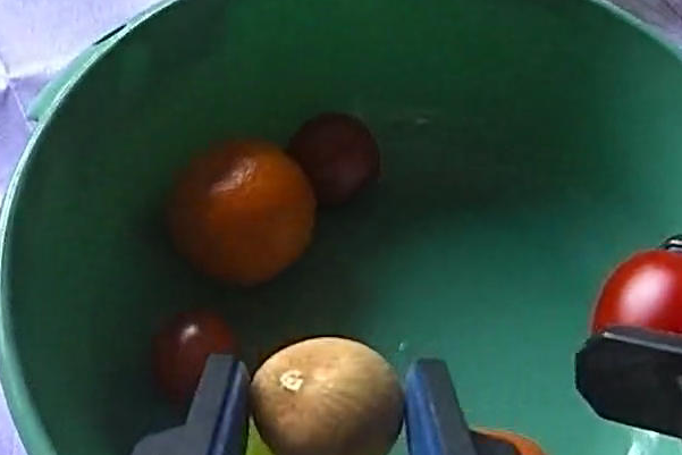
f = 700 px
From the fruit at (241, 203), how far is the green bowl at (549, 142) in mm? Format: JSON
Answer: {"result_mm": 109}
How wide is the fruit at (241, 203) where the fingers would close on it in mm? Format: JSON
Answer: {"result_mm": 44}
